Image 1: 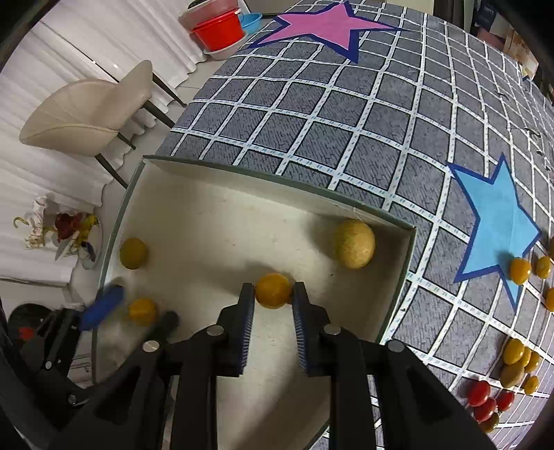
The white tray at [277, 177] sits 116 mm from the camera.
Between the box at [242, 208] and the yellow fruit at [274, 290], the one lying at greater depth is the box.
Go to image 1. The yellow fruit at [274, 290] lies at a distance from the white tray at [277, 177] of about 63 mm.
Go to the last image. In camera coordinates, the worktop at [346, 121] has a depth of 145 mm.
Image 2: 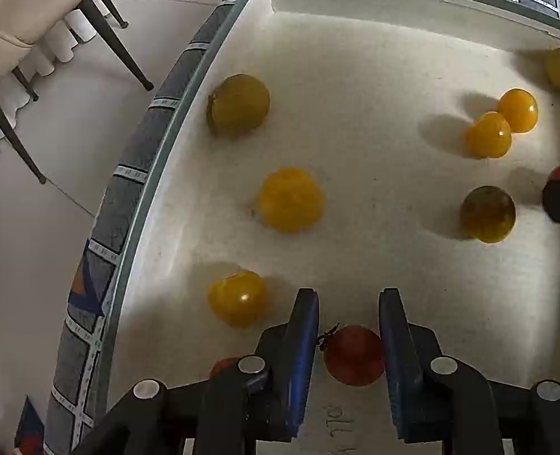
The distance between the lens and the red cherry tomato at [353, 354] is 109 mm.
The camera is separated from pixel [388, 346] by 89 mm.
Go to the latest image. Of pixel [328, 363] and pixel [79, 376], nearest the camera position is pixel [328, 363].
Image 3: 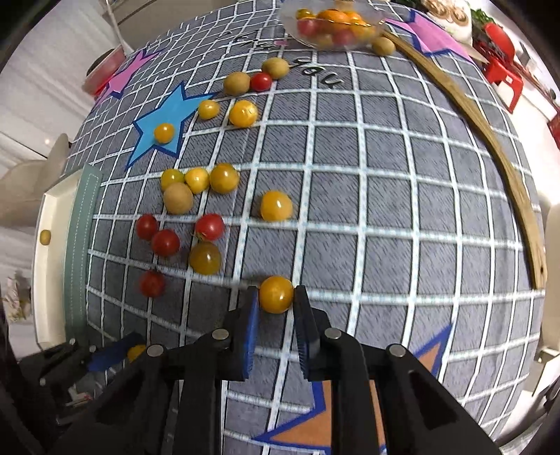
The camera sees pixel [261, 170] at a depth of 154 mm.
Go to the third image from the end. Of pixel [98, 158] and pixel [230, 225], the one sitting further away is pixel [98, 158].
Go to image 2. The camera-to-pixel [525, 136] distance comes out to 135 mm.
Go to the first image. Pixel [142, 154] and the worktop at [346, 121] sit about 1340 mm from each other.
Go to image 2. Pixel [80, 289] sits 162 mm from the camera.
